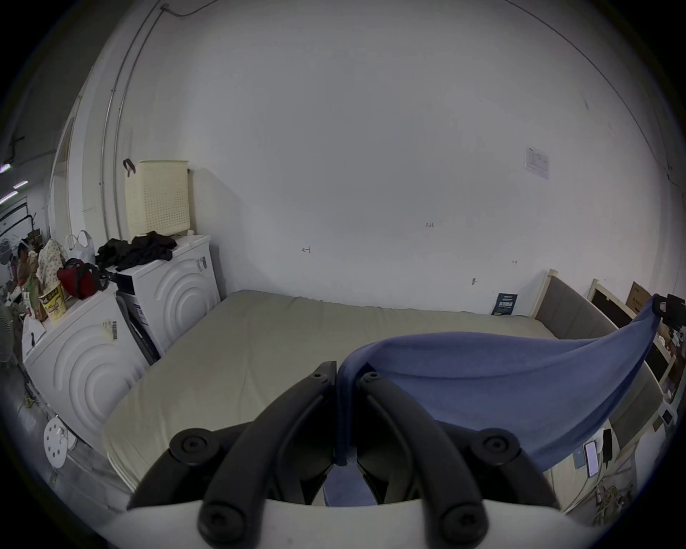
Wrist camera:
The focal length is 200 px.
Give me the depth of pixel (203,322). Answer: Its depth is about 0.831 m.
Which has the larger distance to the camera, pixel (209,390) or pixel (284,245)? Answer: My answer is pixel (284,245).
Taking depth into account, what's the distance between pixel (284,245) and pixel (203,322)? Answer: approx 0.613 m
